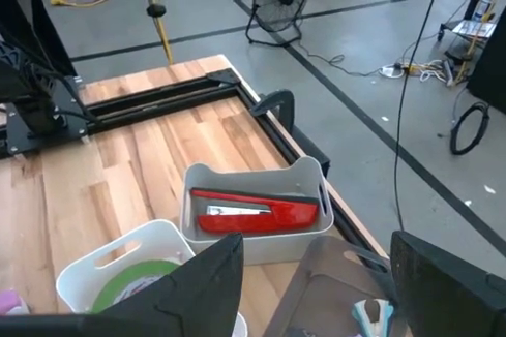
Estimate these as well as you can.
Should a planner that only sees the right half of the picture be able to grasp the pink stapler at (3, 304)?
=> no
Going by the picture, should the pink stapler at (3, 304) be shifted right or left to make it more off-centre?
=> left
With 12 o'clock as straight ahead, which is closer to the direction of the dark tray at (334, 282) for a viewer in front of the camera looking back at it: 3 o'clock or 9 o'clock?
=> 9 o'clock
